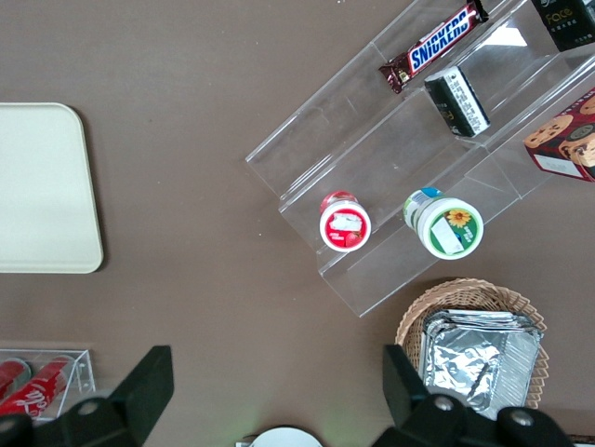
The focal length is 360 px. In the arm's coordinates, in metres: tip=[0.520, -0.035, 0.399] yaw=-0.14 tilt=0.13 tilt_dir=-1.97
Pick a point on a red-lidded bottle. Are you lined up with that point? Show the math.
Red-lidded bottle: pixel (345, 221)
Going straight down, the gripper lands at: (303, 202)
Gap right in the image ≈ 0.047 m
Gap up in the image ≈ -0.004 m
Image right, in the arm's axes = (cos(yaw), sin(yaw)) = (cos(-0.14), sin(-0.14)) = (0.990, -0.140)
Image up, in the arm's axes = (-sin(yaw), cos(yaw)) = (0.140, 0.990)
Move = gap right * image right + gap up * image up = 0.047 * (0.990, -0.140) + (-0.004) * (0.140, 0.990) = (0.046, -0.011) m
Target = tip + move = (0.520, -0.035) + (0.046, -0.011) = (0.566, -0.046) m
Distance to move = sqrt(0.046^2 + (-0.011)^2) = 0.047 m
Lined up (within 0.02 m)? 0.047 >= 0.02, so no
